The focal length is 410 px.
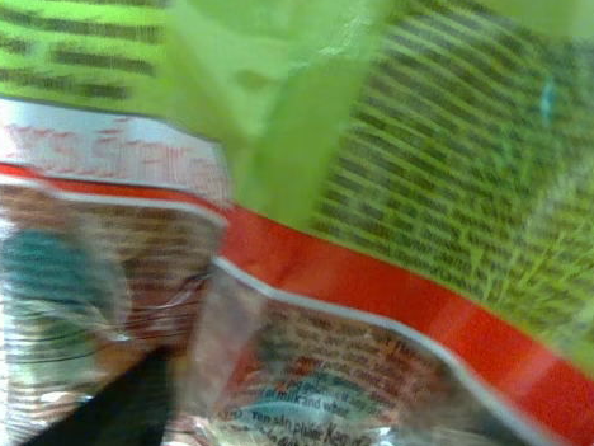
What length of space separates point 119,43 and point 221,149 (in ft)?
0.08

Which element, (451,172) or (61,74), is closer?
(61,74)

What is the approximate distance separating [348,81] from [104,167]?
48mm

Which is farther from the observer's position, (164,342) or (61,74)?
(164,342)

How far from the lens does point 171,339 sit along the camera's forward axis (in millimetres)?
89

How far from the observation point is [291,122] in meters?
0.08

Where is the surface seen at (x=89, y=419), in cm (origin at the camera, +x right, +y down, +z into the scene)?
(-3.1, 2.9, 6.0)

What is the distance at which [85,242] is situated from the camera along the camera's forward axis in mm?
78

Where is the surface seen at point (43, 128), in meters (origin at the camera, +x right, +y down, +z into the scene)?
(-0.044, -0.016, 0.071)

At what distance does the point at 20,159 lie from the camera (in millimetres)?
72

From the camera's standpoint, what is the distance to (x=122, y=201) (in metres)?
0.08

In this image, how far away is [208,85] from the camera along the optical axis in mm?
73

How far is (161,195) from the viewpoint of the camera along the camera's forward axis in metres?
0.08

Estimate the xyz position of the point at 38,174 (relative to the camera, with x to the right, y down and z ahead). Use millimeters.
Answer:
(-47, -9, 73)

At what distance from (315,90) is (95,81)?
3.9 cm

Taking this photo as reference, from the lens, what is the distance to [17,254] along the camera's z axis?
0.08 meters

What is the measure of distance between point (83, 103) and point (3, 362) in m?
0.07

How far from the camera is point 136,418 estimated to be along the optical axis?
0.232 feet

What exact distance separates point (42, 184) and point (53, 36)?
0.084 ft
